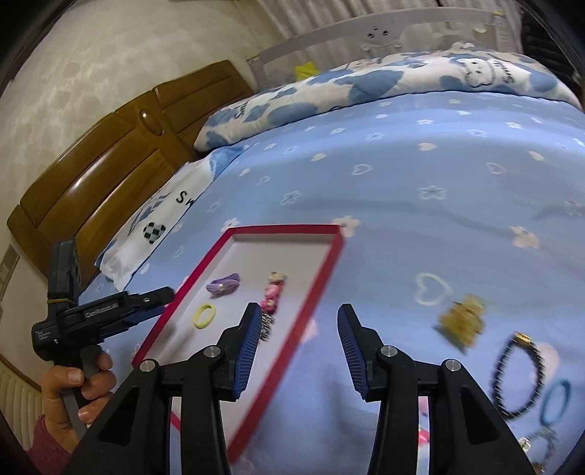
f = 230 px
The depth of the blue cotton bedsheet at pixel (x=420, y=219) is 24.6 centimeters.
From the camera's viewpoint, the farther of the surface at (x=252, y=309) and the surface at (x=450, y=162) is the surface at (x=450, y=162).
The distance between the lens and the surface at (x=474, y=145) is 28.8 centimeters.
From where the picture was taken, the surface at (x=319, y=219) is about 33.1 centimeters away.
As for the surface at (x=112, y=215) and the surface at (x=337, y=374), the farther away is the surface at (x=112, y=215).
